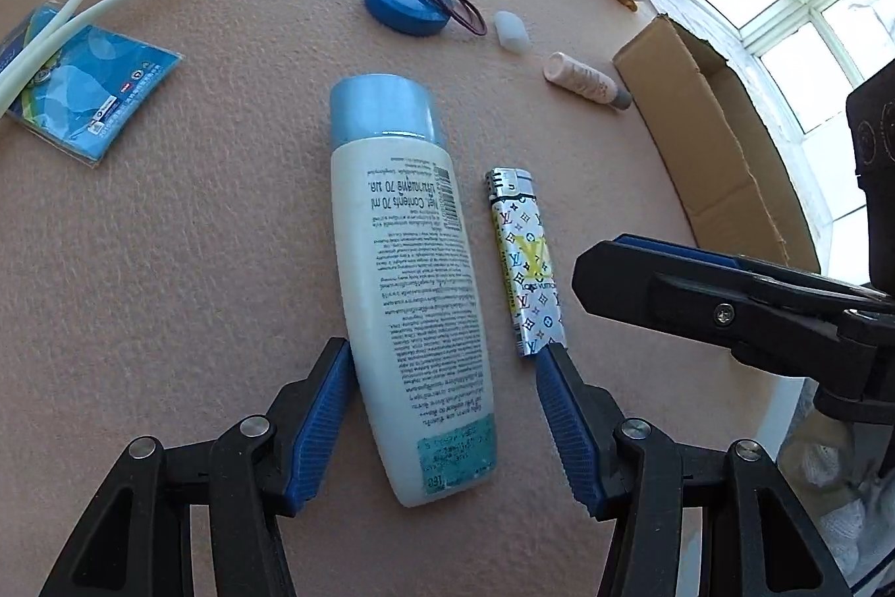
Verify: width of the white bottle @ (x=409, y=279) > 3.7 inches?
no
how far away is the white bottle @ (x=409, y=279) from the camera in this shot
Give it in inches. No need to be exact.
about 5 inches
